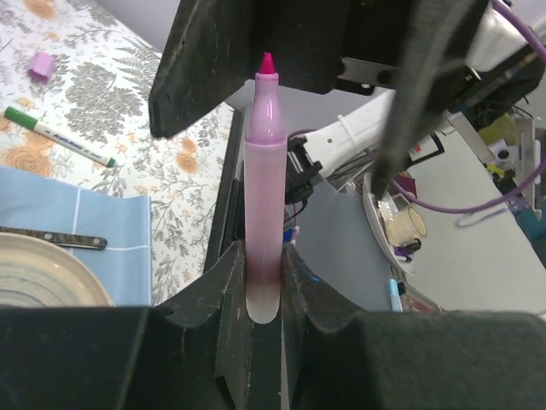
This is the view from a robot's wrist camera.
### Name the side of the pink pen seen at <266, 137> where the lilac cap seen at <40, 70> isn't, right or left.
right

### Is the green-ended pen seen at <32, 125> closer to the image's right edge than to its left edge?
no

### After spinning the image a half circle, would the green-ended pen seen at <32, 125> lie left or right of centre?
right

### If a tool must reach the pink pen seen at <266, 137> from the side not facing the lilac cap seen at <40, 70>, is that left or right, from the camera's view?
right

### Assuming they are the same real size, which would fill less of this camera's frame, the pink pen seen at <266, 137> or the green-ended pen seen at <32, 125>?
the green-ended pen

